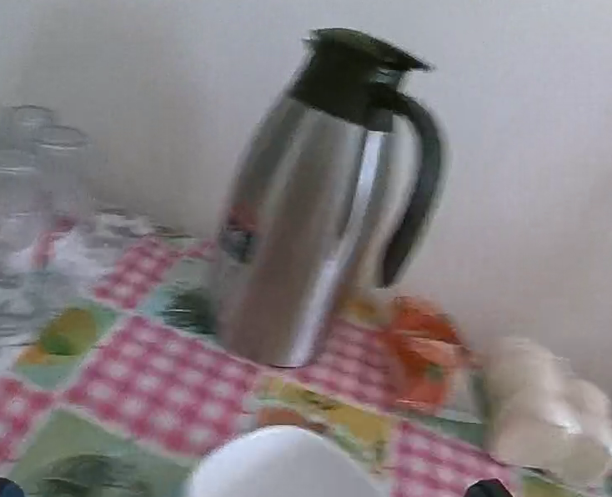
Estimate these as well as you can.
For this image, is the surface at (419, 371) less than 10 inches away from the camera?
no
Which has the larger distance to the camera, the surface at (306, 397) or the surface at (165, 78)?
the surface at (165, 78)
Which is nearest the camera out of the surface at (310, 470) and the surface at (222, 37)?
the surface at (310, 470)
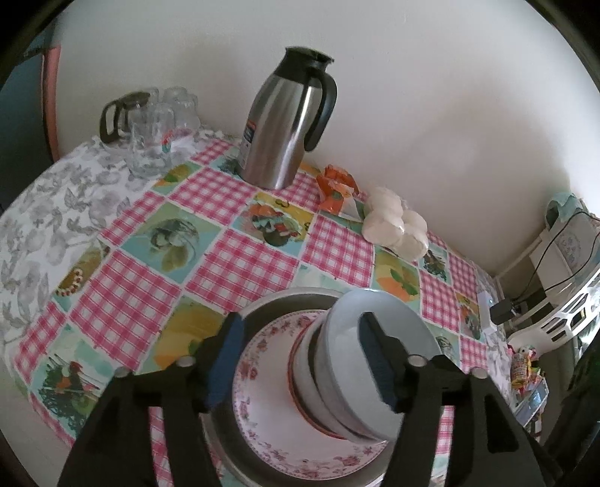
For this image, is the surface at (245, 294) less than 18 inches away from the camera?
yes
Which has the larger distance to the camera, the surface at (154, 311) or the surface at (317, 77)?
the surface at (317, 77)
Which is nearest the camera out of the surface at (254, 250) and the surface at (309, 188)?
the surface at (254, 250)
